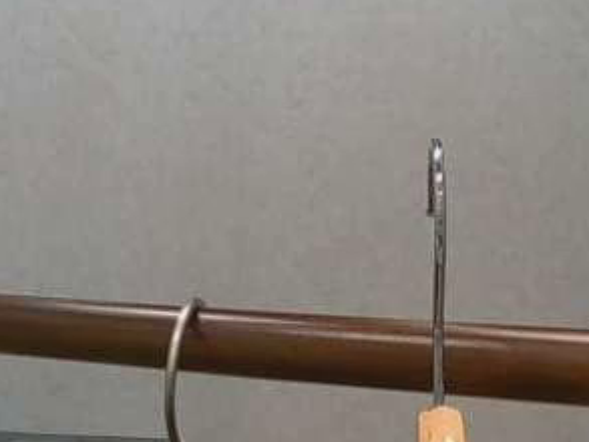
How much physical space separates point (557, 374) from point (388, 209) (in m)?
1.616

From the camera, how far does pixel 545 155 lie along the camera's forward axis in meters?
1.798

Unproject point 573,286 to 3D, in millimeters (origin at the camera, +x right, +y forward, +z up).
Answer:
(649, 1764, -150)

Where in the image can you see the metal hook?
(435, 250)

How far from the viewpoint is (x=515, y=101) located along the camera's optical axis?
5.963 ft

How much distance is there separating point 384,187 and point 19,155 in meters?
0.857

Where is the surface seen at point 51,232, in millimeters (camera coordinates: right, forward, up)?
(-559, 1946, -32)

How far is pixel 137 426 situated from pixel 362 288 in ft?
2.059

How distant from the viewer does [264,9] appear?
6.270ft

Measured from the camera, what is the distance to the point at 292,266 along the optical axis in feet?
6.111

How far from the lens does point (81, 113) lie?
195.4cm

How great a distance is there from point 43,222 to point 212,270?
0.412 metres

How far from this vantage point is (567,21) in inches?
71.43

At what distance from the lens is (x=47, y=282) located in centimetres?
190.0

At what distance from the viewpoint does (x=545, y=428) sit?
1730 millimetres
